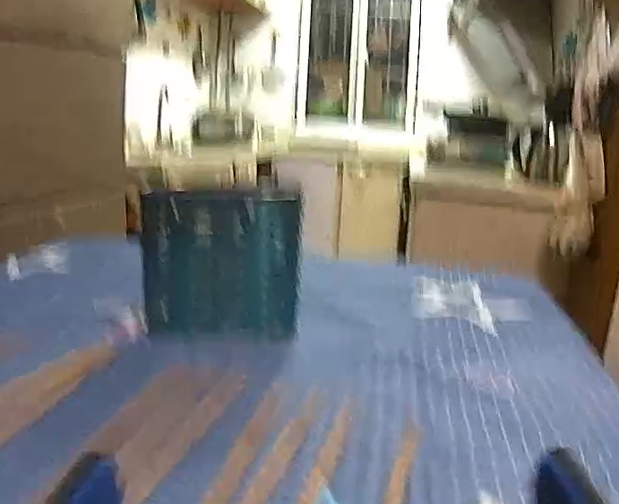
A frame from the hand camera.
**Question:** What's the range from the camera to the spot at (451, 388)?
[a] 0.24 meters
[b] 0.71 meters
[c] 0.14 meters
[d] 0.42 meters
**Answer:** [d]

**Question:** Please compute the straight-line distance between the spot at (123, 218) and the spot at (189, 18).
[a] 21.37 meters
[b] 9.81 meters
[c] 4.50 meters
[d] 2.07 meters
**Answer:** [d]

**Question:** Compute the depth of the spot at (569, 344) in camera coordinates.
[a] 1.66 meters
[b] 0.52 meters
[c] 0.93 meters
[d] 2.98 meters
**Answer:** [b]

